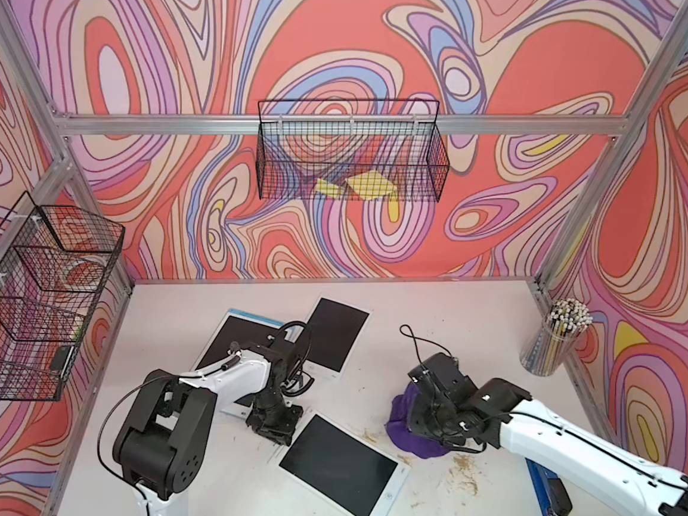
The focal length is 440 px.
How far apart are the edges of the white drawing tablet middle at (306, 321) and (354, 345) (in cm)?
13.9
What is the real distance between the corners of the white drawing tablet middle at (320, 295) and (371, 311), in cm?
14.4
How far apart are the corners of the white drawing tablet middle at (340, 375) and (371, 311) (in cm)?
20.8
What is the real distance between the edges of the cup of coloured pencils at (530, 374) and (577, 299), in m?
0.203
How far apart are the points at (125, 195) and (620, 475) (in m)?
1.094
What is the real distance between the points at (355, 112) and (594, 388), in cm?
85.8
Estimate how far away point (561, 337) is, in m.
0.926
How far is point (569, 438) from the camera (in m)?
0.508
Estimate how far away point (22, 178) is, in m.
0.837
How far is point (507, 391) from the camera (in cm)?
58.3
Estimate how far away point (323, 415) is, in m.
0.966
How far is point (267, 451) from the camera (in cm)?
91.4
